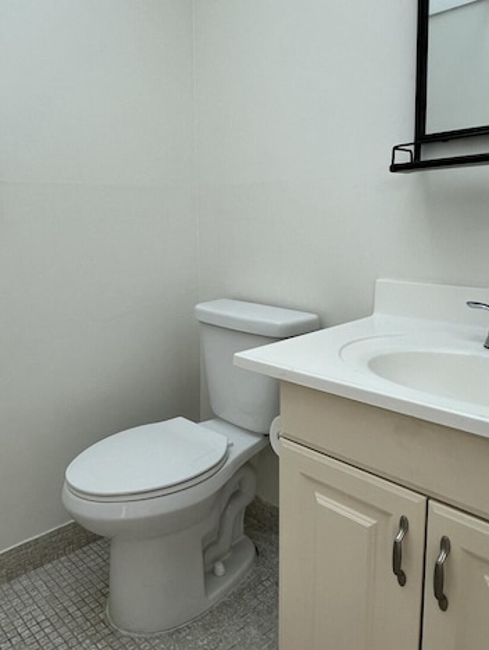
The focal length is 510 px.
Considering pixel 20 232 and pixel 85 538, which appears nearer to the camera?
pixel 20 232

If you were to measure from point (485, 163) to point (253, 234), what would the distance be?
78 cm

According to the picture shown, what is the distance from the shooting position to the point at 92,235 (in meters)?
1.63

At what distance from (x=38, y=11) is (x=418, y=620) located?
1.74 meters

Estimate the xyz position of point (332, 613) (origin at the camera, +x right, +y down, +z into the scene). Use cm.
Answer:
(17, 57, 108)

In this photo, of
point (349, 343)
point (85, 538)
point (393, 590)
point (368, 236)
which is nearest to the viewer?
point (393, 590)

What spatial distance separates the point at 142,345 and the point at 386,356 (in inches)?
38.5

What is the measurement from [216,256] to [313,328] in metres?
0.53

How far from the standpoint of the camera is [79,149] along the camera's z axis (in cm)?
156

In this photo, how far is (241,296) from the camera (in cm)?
183

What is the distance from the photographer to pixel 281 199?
1.64 metres

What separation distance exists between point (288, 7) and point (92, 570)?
1.87 m

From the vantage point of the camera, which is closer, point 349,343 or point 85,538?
point 349,343

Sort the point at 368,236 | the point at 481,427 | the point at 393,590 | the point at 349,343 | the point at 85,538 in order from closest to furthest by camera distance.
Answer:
the point at 481,427
the point at 393,590
the point at 349,343
the point at 368,236
the point at 85,538

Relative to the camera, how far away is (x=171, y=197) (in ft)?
6.04

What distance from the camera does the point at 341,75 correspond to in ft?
4.67

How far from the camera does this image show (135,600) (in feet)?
4.65

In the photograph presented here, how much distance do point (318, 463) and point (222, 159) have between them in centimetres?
116

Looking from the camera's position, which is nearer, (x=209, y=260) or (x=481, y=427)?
(x=481, y=427)

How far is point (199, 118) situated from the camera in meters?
1.85

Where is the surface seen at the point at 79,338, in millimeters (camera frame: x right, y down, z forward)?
(-549, 39, 1660)

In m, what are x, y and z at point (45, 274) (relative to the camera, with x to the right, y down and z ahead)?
(-0.62, -0.16, 1.54)

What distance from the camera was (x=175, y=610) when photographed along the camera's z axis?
1.45 meters
